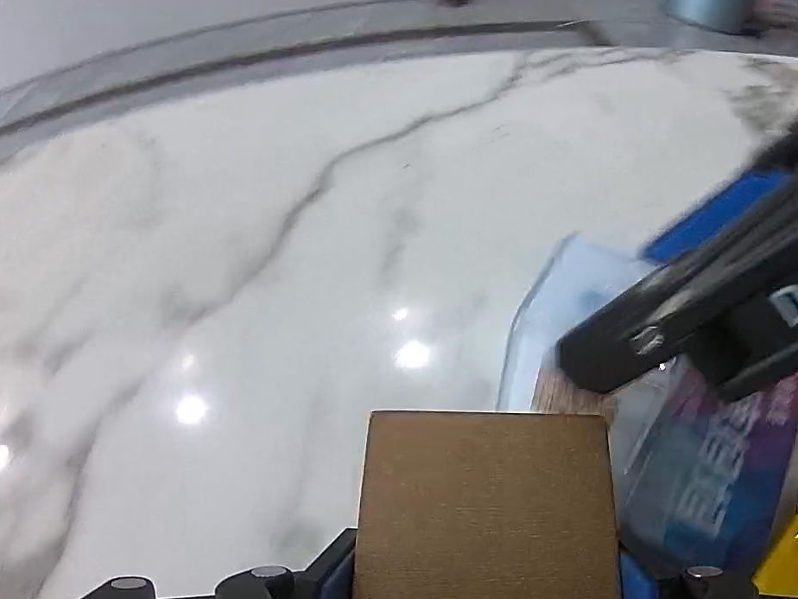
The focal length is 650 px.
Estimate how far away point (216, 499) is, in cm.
17.7
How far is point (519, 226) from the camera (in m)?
0.257
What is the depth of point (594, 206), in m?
0.270
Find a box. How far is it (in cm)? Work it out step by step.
Pixel: (487, 550)
Edges: (356, 543), (616, 548)
Size in the image = √((616 - 356)² + (548 - 543)²) = 260 px
True size ≈ 5.2 cm
Distance from the camera = focal length · true size / size in the image = 650 · 5.2 / 260 = 13.0 cm
